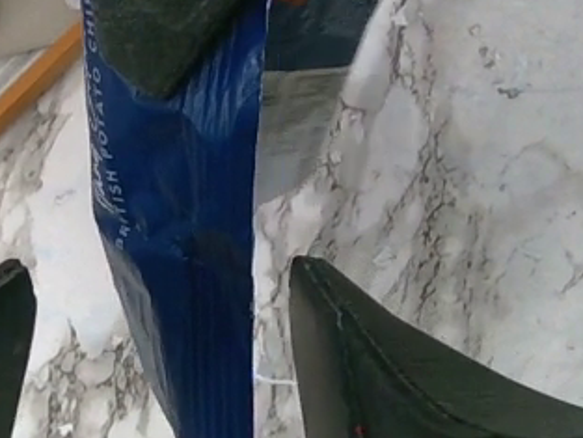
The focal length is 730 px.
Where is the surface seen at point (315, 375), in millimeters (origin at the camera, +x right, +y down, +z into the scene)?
(4, 26, 123)

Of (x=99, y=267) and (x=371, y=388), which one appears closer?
(x=371, y=388)

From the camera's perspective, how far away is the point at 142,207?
12.4cm

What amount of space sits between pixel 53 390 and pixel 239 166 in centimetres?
31.8

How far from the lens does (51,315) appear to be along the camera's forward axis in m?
0.401

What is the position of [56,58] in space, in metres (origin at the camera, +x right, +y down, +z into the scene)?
(-0.132, -0.090, 0.396)

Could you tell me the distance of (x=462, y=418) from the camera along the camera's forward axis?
72 mm

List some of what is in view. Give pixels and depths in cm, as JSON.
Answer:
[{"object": "bag", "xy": [189, 192], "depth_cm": 12.2}]

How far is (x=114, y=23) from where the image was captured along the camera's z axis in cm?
10.5

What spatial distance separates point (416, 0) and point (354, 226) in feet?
0.394

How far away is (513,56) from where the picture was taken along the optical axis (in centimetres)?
36.5

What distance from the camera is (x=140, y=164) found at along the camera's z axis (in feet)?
0.397

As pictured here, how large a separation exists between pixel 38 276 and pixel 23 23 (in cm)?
15.3

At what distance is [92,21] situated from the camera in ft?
0.363

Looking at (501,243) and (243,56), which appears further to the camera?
(501,243)

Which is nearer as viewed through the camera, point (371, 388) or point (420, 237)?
point (371, 388)

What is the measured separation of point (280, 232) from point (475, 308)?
100mm

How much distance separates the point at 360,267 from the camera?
0.367m
